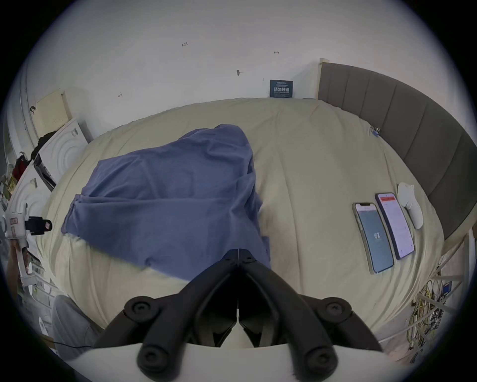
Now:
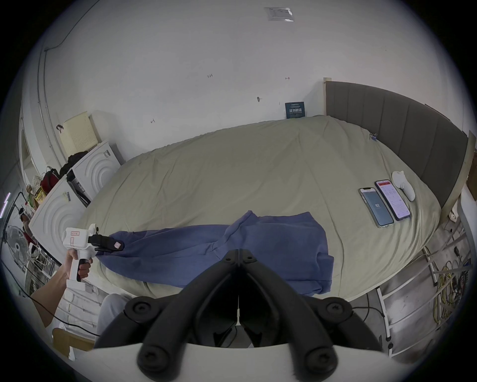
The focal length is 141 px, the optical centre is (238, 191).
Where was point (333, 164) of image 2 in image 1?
[318, 158]
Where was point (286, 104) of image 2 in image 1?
[271, 81]
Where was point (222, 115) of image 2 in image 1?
[194, 88]
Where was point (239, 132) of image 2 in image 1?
[207, 107]
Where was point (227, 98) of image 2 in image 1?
[202, 70]
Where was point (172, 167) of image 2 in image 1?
[120, 149]
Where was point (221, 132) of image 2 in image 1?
[188, 108]
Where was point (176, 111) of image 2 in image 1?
[145, 83]
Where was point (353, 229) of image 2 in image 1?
[333, 278]
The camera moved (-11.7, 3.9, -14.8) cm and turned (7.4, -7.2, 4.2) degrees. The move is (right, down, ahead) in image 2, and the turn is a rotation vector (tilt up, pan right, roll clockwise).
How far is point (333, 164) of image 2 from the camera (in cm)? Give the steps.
Same point in image 1: (318, 158)
Lens distortion: too large to triangulate
Estimated depth ≈ 43.9 cm
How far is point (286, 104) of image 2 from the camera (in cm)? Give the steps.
Same point in image 1: (271, 81)
Lens distortion: too large to triangulate
Estimated depth ≈ 101.7 cm
